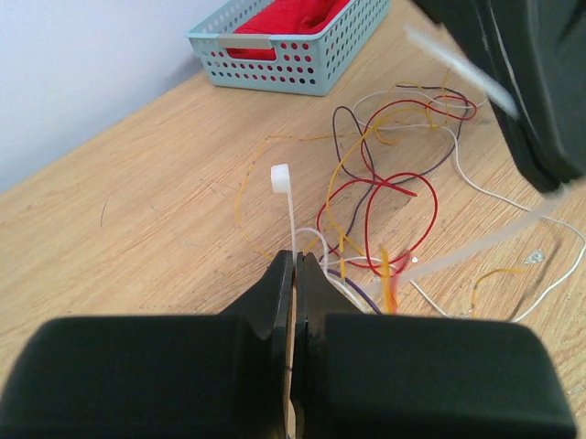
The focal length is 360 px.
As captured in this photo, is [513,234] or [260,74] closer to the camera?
[513,234]

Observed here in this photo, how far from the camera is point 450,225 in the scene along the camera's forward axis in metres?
0.30

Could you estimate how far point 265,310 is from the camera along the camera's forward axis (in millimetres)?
84

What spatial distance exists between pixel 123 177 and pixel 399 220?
32.5 centimetres

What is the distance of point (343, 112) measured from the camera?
1.418 ft

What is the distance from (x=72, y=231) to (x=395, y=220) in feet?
1.10

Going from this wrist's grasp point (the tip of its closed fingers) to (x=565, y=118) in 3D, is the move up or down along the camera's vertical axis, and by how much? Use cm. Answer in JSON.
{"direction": "up", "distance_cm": 4.4}

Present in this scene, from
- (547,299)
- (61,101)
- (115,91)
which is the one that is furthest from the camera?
(115,91)

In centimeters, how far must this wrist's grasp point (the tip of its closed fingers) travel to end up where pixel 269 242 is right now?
17.3

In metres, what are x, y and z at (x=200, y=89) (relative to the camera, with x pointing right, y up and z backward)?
(-0.143, 0.201, -0.545)

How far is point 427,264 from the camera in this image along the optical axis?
277 millimetres

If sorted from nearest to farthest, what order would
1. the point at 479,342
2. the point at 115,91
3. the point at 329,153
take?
the point at 479,342 → the point at 329,153 → the point at 115,91

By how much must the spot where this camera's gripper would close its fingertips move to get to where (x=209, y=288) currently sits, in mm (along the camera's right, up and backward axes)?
(-65, -39, -152)

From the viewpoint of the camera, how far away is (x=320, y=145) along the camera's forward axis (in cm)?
39.9

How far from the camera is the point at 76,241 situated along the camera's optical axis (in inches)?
14.61

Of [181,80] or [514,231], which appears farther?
[181,80]

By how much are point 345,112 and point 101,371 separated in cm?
43.3

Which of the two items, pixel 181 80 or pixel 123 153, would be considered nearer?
pixel 123 153

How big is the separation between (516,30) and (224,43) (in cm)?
42.3

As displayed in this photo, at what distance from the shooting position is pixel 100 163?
0.46 metres

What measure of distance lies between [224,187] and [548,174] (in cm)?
32.3

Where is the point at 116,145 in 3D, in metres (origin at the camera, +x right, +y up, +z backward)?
(-0.240, 0.101, -0.483)

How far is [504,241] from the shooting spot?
0.906ft

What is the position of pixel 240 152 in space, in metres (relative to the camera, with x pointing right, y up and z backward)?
(-0.062, 0.080, -0.420)

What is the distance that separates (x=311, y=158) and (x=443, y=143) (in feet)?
0.45

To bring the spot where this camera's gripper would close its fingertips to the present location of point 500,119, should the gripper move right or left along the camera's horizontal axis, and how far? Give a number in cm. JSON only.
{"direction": "right", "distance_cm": 6.7}

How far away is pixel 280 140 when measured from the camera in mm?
420
